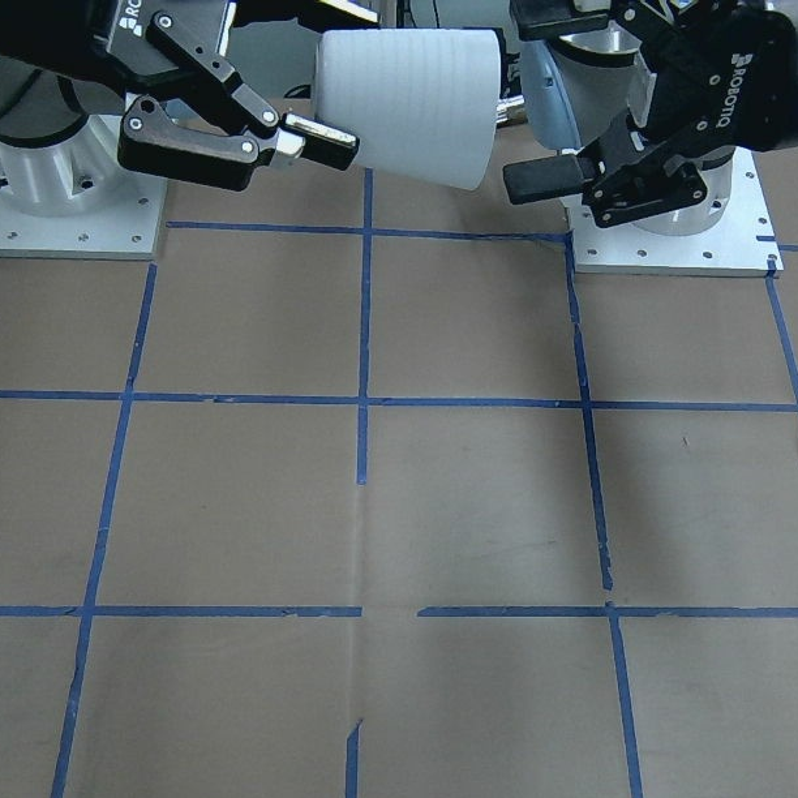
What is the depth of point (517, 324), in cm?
103.2
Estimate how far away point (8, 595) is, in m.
0.839
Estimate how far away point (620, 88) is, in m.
0.912
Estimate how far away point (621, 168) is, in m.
0.445
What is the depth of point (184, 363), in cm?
98.5
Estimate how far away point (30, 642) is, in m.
0.823
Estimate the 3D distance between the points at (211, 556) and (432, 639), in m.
0.227
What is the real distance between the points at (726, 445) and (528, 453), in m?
0.214
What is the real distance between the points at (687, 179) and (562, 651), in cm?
48.6
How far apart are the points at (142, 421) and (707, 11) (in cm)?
70.9
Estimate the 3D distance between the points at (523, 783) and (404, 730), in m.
0.112
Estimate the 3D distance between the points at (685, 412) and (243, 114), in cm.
67.9
